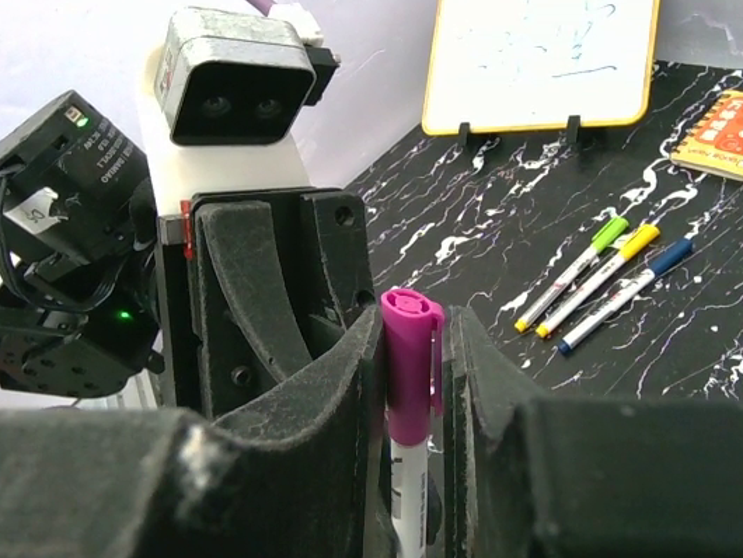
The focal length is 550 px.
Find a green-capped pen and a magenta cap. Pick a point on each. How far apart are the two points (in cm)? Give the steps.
Green-capped pen: at (617, 225), depth ~ 50.2 cm
Magenta cap: at (411, 316), depth ~ 12.6 cm
Offset in the image plane ~ 16.8 cm
Depth offset = 50.2 - 12.6 = 37.6 cm
Total distance = sqrt(offset in the image plane**2 + depth offset**2) = sqrt(16.8**2 + 37.6**2) = 41.2 cm
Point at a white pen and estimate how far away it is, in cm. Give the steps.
Position in the image: (682, 248)
Edges: (559, 350), (690, 241)
Size in pixels = sqrt((690 - 559)**2 + (350 - 241)**2) = 170 px
Physical size ~ 14.3 cm
Depth = focal length * physical size / size in pixels = 550 * 14.3 / 170 = 46.3 cm
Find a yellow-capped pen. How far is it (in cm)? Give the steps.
Position in the image: (648, 232)
Edges: (538, 332), (655, 226)
Size in pixels = sqrt((655 - 538)**2 + (332 - 226)**2) = 158 px
Physical size ~ 14.0 cm
Depth = focal length * physical size / size in pixels = 550 * 14.0 / 158 = 48.7 cm
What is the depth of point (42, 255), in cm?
24.6
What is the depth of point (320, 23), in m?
0.721
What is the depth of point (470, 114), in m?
0.690
